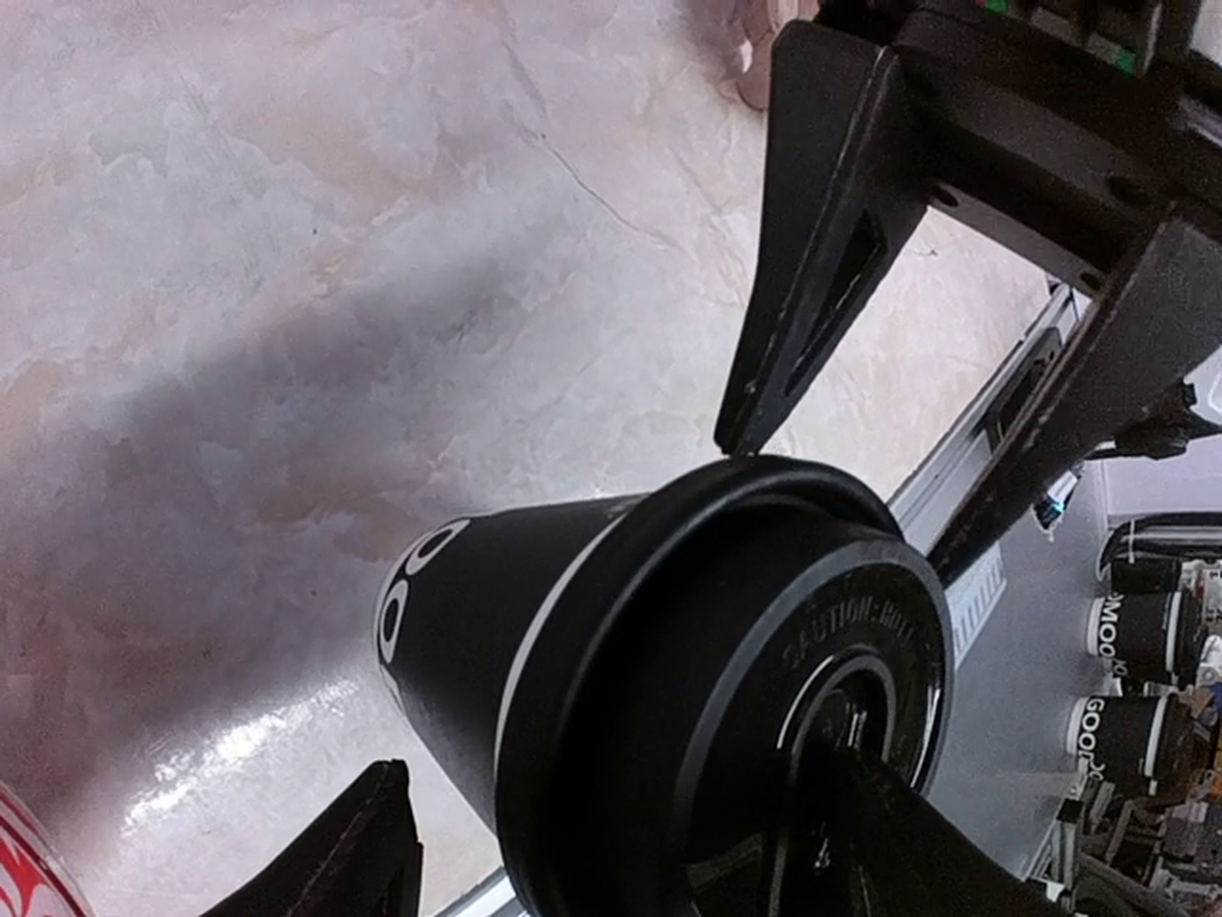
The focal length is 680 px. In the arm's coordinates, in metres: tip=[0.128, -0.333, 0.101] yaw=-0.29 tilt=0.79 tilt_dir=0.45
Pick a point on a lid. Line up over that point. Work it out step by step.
Lid: at (841, 669)
Spot straight below the gripper: (621, 793)
Error right in the picture ≈ 0.018 m
Error up in the picture ≈ 0.021 m
Picture right, in the arm's axes = (cos(yaw), sin(yaw)) = (cos(-0.29), sin(-0.29)) = (0.958, -0.286)
Picture up, in the arm's axes = (-sin(yaw), cos(yaw)) = (0.286, 0.958)
Move = error right × picture right + error up × picture up = 0.018 × (0.958, -0.286) + 0.021 × (0.286, 0.958) = (0.023, 0.015) m
Target = tip + move = (0.128, -0.333) + (0.023, 0.015) = (0.151, -0.318) m
Distance to move = √(0.023² + 0.015²) = 0.027 m
Lined up to begin with (within 0.02 m)? 0.027 ≥ 0.02, so no
